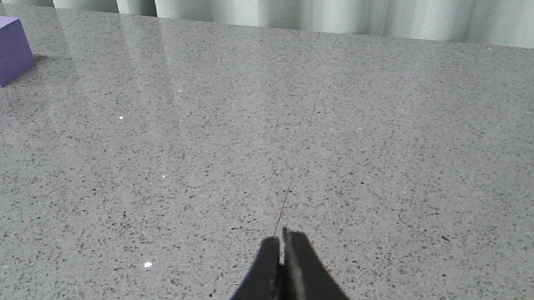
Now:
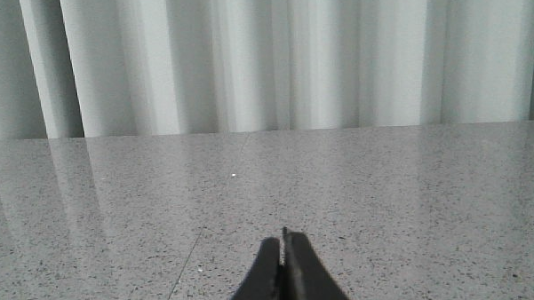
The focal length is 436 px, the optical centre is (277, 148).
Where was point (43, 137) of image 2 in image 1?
[115, 11]
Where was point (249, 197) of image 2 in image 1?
[338, 148]
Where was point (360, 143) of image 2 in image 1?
[471, 70]
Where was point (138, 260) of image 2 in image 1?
[222, 228]
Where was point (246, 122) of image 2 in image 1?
[335, 19]
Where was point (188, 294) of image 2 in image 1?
hidden
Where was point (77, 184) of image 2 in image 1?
[154, 94]
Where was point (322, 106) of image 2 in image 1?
[431, 9]
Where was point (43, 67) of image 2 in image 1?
out of view
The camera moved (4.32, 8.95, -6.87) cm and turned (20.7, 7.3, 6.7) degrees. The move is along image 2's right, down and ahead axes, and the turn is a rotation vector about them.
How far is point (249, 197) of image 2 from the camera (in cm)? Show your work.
Same point in image 1: (338, 148)
Lens distortion: small
With the camera's turn undone = (338, 148) rotated by (-20.7, -7.3, -6.7) degrees = (293, 307)
Parallax in y = 307 - 197 = 110 px
Pixels from centre = 307 - 148 = 159 px
Depth = (focal length · move down - pixels from centre · move ahead) / parallax = (436 · 8.95 - 159 · (-6.87)) / 110 = (3902.2 - (-1092.33)) / 110 = 4994.53 / 110 = 45.4 cm
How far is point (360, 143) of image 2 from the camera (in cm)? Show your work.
Same point in image 1: (471, 70)
Lens distortion: small
With the camera's turn undone = (471, 70) rotated by (-20.7, -7.3, -6.7) degrees = (406, 211)
Parallax in y = 211 - 143 = 68 px
Pixels from centre = 211 - 148 = 63 px
Depth = (focal length · move down - pixels from centre · move ahead) / parallax = (436 · 8.95 - 63 · (-6.87)) / 68 = (3902.2 - (-432.81)) / 68 = 4335.01 / 68 = 63.8 cm
